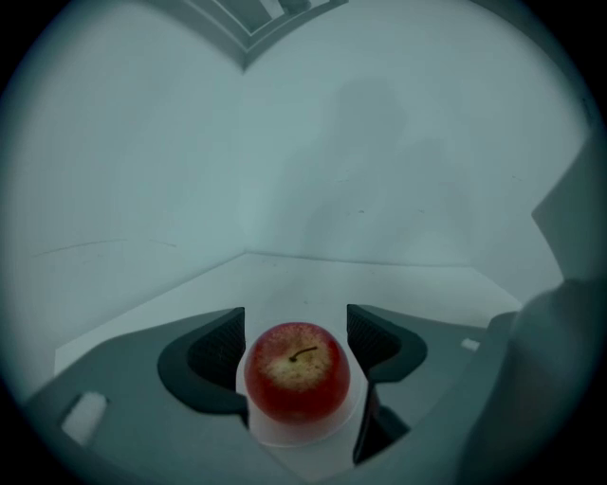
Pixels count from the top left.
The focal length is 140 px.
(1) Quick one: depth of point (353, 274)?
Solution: approx. 389 millimeters
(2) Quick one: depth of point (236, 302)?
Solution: approx. 286 millimeters
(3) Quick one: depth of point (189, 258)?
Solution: approx. 347 millimeters
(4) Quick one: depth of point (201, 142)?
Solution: approx. 307 millimeters
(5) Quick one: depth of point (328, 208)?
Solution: approx. 422 millimeters
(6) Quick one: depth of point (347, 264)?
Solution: approx. 446 millimeters
